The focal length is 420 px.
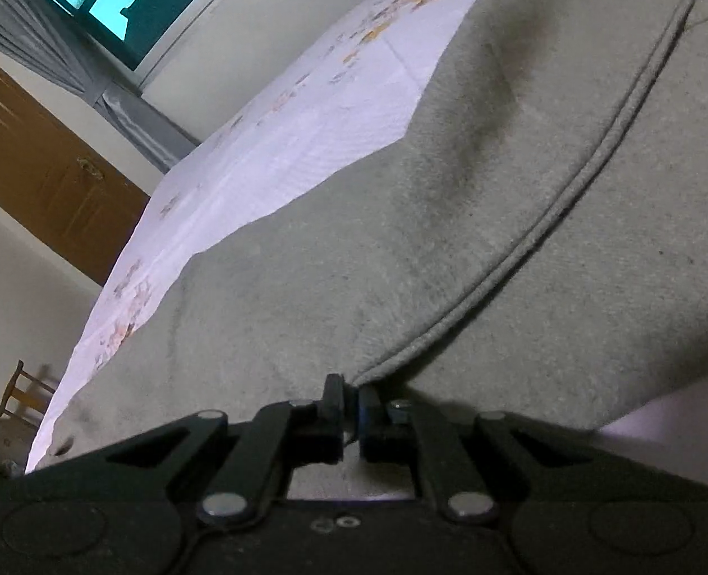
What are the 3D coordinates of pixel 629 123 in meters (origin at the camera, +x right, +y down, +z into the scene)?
(0.103, -0.062, 0.122)

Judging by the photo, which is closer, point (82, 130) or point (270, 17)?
point (270, 17)

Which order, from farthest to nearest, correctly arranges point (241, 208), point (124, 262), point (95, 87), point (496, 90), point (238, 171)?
point (95, 87)
point (124, 262)
point (238, 171)
point (241, 208)
point (496, 90)

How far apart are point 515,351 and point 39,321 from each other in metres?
2.650

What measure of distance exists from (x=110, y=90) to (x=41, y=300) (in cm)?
136.6

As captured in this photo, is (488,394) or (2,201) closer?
(488,394)

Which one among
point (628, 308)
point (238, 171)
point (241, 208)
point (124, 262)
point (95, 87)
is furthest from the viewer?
point (95, 87)

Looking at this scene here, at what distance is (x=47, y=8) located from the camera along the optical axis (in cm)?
120.4

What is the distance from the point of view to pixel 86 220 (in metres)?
2.018

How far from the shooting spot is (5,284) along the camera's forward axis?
72.21 inches

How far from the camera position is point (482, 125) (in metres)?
0.159

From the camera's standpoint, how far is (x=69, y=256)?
2.178m

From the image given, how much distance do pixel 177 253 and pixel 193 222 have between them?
0.185ft

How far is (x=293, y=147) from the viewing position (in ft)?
1.438

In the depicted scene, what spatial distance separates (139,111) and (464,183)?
1.905 metres

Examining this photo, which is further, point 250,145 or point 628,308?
point 250,145

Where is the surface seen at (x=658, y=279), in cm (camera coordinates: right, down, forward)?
(8.7, -0.3, 9.6)

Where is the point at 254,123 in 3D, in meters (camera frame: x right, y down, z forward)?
(-0.191, -0.317, 0.745)

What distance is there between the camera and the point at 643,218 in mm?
107

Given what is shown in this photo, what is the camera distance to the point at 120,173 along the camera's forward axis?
185.6 centimetres

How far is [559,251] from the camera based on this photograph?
12.2cm

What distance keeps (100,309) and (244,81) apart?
1.233m

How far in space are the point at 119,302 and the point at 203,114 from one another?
1307 millimetres
